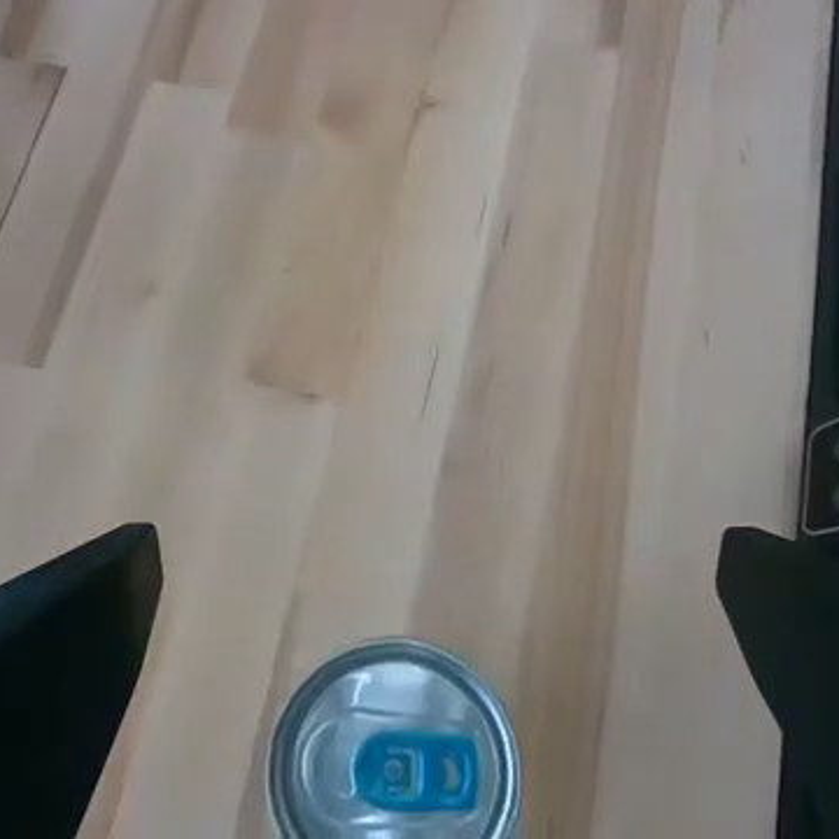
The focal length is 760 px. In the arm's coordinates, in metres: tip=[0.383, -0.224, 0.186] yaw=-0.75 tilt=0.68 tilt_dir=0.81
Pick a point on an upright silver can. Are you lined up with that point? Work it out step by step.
Upright silver can: pixel (395, 758)
Where the gripper would land if it went straight down: (399, 636)
Gap right in the image ~ -0.005 m
Gap up in the image ~ -0.032 m
Image right, in the arm's axes = (cos(yaw), sin(yaw)) = (cos(-0.75), sin(-0.75)) = (0.732, -0.682)
Image up, in the arm's axes = (-sin(yaw), cos(yaw)) = (0.682, 0.732)
Move = gap right * image right + gap up * image up = -0.005 * (0.732, -0.682) + (-0.032) * (0.682, 0.732) = (-0.025, -0.020) m
New position = tip + move = (0.383, -0.224) + (-0.025, -0.020) = (0.358, -0.244) m
Length of the move = sqrt((-0.025)**2 + (-0.020)**2) = 0.032 m
Lined up (within 0.02 m)? 0.032 >= 0.02, so no
